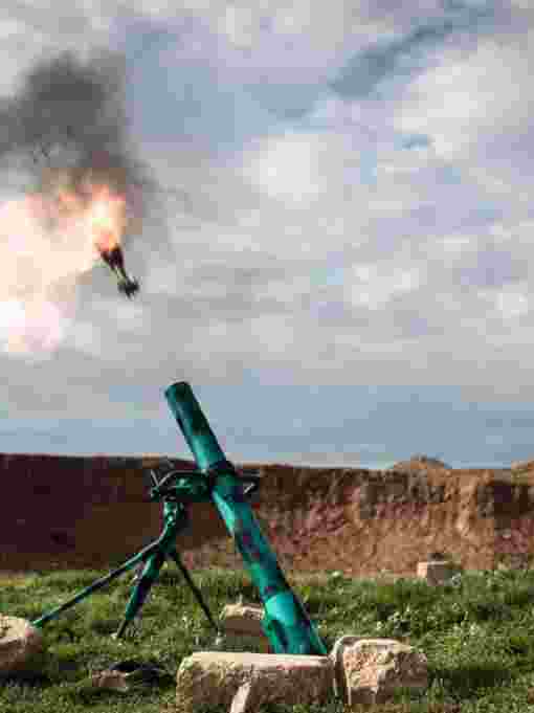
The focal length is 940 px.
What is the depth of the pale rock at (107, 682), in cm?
804.7
